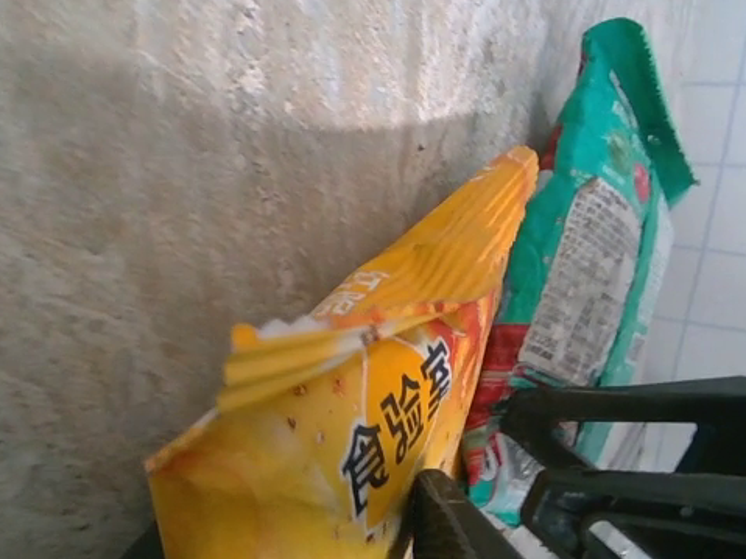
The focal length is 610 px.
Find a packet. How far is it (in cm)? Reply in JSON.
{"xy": [597, 235], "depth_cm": 18.6}
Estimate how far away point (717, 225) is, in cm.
50.6
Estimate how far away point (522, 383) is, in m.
0.185
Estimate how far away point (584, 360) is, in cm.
19.7
